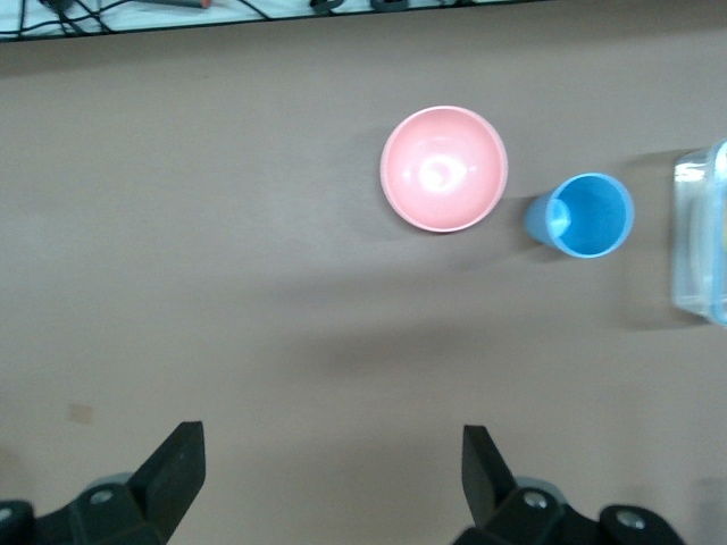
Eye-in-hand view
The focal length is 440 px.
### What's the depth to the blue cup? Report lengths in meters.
0.493 metres

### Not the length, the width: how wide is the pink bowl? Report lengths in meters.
0.142 metres

